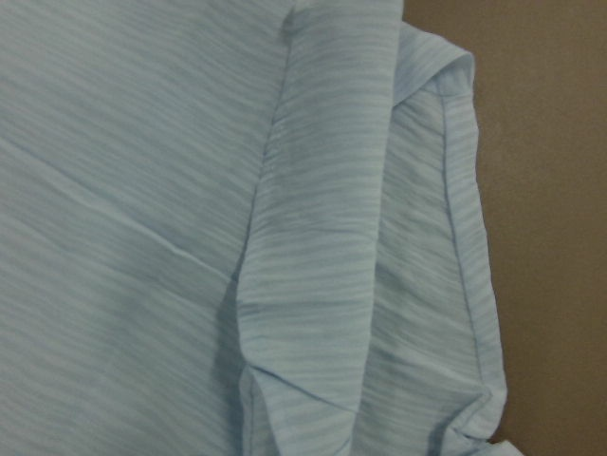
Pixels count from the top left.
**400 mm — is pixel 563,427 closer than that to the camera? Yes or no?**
yes

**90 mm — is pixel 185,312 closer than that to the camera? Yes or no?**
no

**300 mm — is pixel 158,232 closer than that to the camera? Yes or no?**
yes

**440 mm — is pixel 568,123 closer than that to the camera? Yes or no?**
yes

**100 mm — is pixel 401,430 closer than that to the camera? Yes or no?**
no

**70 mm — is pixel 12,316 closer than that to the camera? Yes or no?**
no

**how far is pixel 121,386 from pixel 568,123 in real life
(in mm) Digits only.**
235

